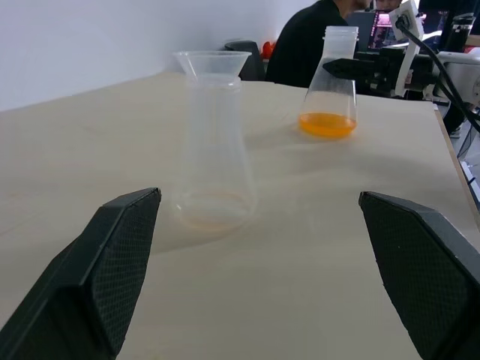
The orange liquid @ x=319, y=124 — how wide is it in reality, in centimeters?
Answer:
I'd put it at 3 centimeters.
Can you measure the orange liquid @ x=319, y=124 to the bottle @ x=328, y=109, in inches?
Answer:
approx 1 inch
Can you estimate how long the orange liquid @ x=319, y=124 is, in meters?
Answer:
That's around 0.08 meters.
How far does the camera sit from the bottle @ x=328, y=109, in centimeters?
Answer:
Its depth is about 42 centimeters.
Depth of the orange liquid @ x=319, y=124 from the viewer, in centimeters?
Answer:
That's 43 centimeters.
